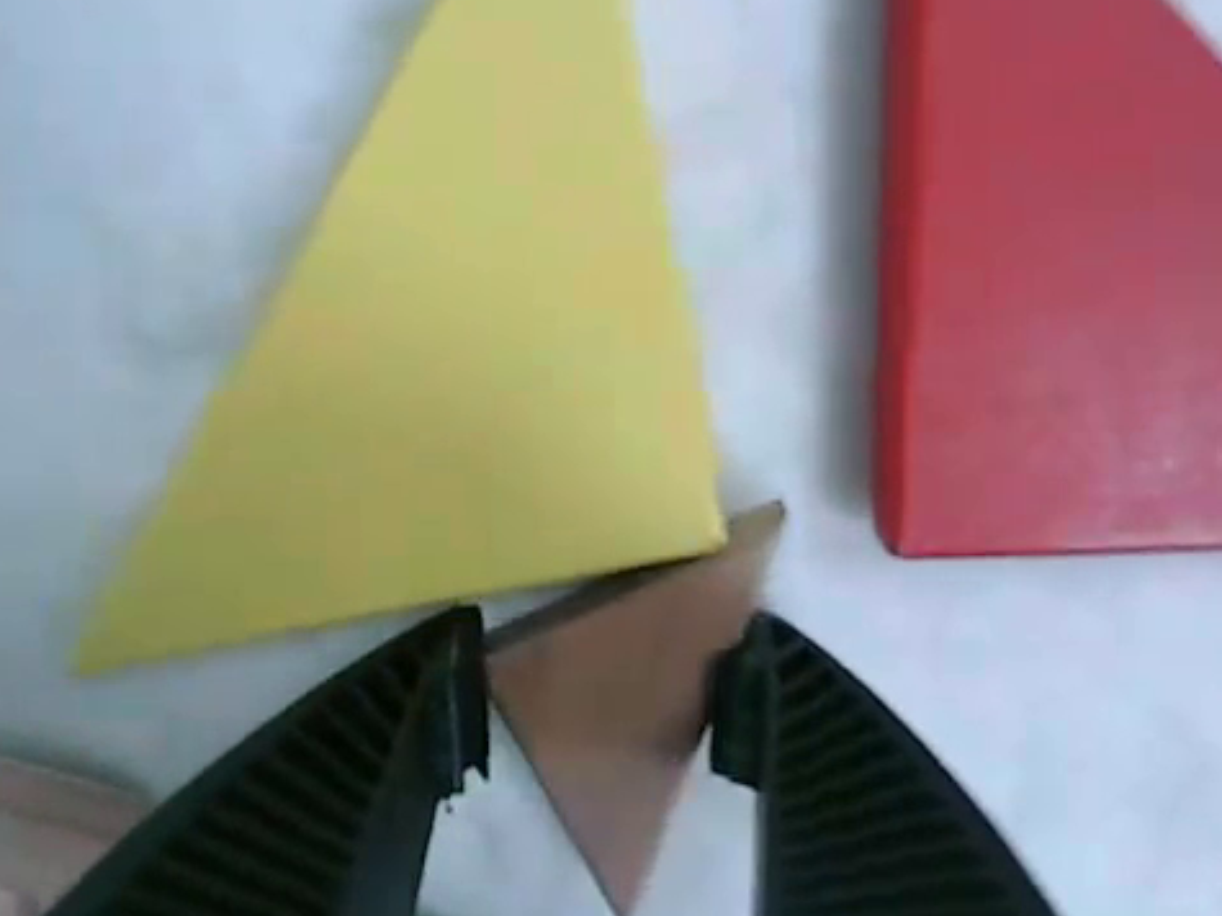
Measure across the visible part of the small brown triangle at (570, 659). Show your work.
Physical span ~ 2.3 cm
Edge pixels: (498, 629), (702, 714)
Span in pixels = sqrt((702 - 498)**2 + (714 - 629)**2) = 221 px
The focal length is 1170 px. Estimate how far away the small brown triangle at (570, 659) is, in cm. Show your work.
Depth = focal length * physical span / span in pixels = 1170 * 2.3 / 221 = 12.2 cm
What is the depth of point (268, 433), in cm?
11.9
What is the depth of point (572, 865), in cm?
13.4
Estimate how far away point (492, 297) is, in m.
0.112
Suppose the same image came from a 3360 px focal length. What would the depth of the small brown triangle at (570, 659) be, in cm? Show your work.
Depth = focal length * physical span / span in pixels = 3360 * 2.3 / 221 = 35.0 cm
